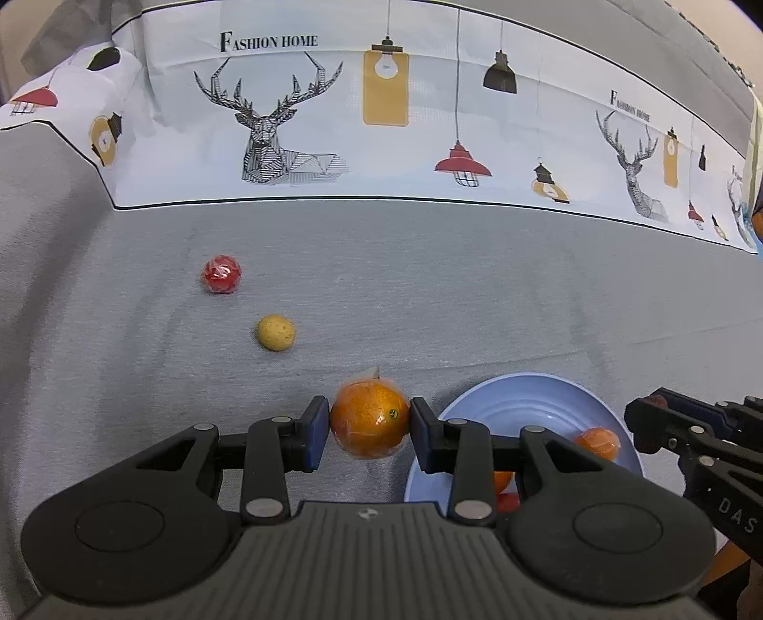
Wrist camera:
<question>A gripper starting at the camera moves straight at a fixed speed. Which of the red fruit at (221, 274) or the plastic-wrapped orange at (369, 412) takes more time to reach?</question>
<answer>the red fruit</answer>
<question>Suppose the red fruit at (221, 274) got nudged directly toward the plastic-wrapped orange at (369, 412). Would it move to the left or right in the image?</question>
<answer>right</answer>
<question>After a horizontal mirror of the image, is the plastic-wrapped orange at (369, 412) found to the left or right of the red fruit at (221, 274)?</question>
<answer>left</answer>
